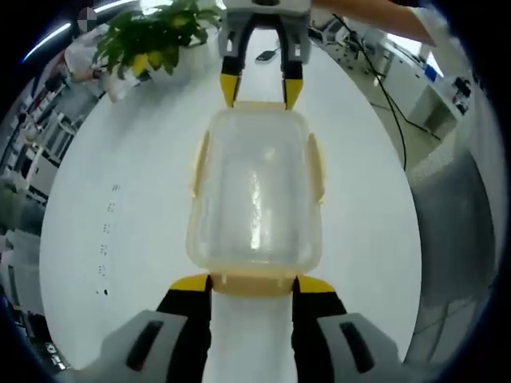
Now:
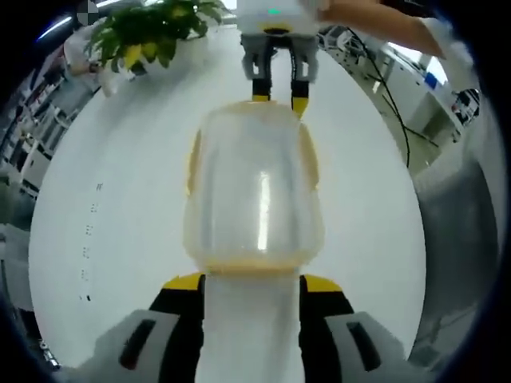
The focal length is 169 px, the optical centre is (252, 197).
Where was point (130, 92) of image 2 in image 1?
[137, 97]
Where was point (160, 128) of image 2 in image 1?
[169, 131]
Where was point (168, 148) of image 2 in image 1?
[177, 149]
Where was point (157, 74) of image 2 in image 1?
[162, 80]
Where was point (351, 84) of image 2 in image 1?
[347, 82]
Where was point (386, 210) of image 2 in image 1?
[380, 200]
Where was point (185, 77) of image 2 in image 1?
[189, 82]
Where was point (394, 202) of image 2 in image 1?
[388, 193]
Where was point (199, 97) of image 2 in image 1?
[203, 102]
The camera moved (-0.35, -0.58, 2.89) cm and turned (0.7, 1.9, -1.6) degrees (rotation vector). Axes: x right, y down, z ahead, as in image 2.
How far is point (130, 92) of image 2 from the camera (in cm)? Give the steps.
Same point in image 1: (137, 97)
Lens distortion: too large to triangulate
Estimated depth ≈ 36.3 cm
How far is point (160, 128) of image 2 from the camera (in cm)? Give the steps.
Same point in image 1: (169, 131)
Lens distortion: too large to triangulate
Estimated depth ≈ 26.9 cm
